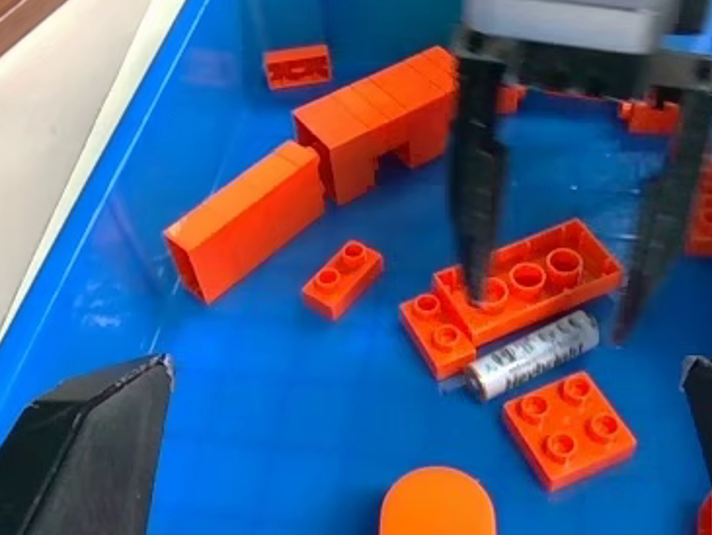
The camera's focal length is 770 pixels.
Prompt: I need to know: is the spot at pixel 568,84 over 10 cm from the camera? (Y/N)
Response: Y

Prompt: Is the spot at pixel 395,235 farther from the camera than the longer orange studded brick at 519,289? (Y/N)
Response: Y

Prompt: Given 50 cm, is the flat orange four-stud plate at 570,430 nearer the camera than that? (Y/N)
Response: Y

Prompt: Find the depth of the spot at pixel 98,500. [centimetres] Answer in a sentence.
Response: Relative to the camera, the spot at pixel 98,500 sits at a depth of 7.4 cm.

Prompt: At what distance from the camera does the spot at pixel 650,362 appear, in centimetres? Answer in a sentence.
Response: In this image, the depth of the spot at pixel 650,362 is roughly 24.4 cm.

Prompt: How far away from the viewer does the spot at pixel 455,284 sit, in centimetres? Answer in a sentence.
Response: Measured from the camera, the spot at pixel 455,284 is 25.7 cm away.

